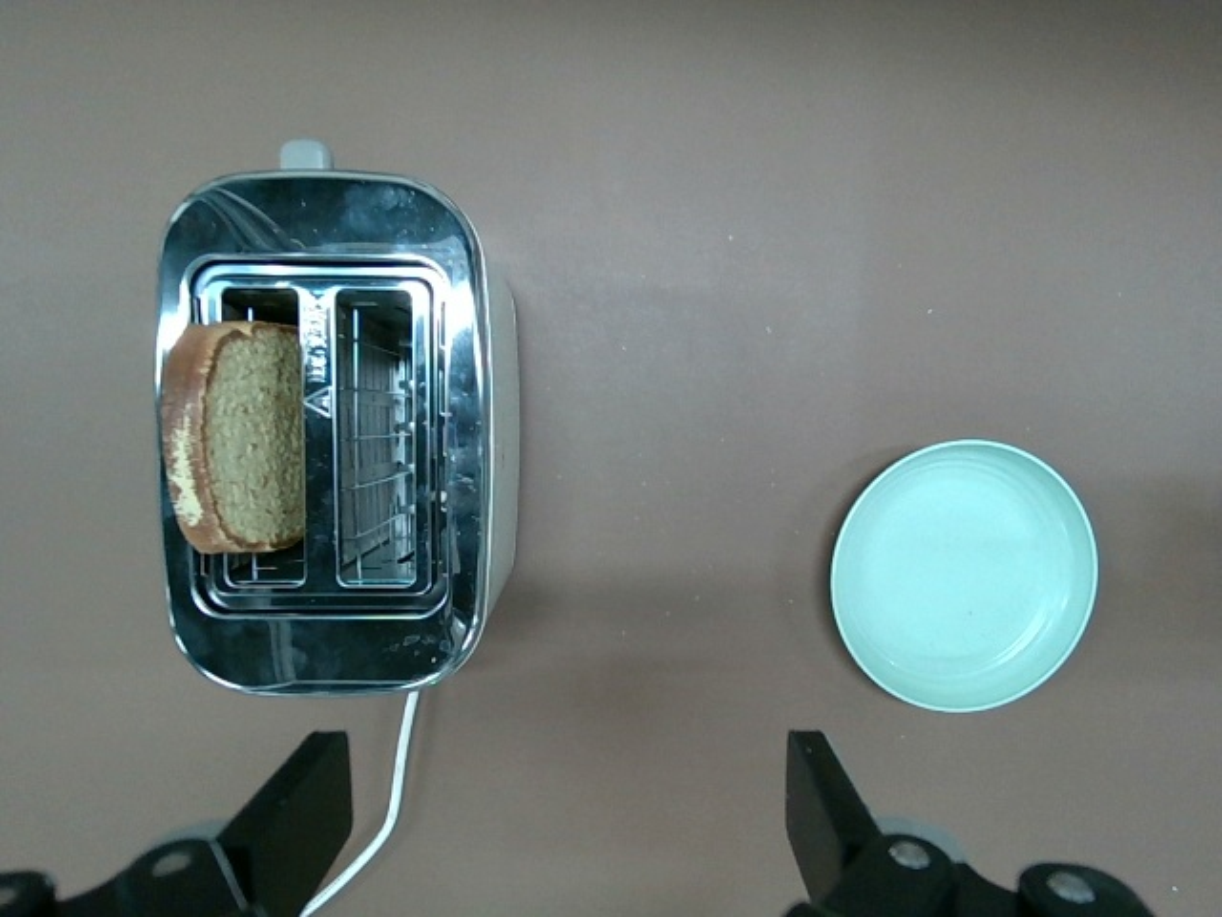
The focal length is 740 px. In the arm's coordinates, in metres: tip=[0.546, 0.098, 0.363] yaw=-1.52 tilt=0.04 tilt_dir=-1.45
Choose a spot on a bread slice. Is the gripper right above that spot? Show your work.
Bread slice: at (231, 377)
Where the gripper would land: (584, 509)
Error right in the picture ≈ -0.148 m
Error up in the picture ≈ 0.090 m
Picture right, in the arm's axes = (cos(yaw), sin(yaw)) = (cos(-1.52), sin(-1.52)) = (0.051, -0.999)
Picture up, in the arm's axes = (-sin(yaw), cos(yaw)) = (0.999, 0.051)
Move = error right * picture right + error up * picture up = -0.148 * (0.051, -0.999) + 0.090 * (0.999, 0.051) = (0.082, 0.152) m
Goal = tip + move = (0.546, 0.098) + (0.082, 0.152) = (0.628, 0.250) m
Length of the move = sqrt(0.082^2 + 0.152^2) = 0.173 m
Lined up (within 0.02 m)? 0.173 >= 0.02, so no
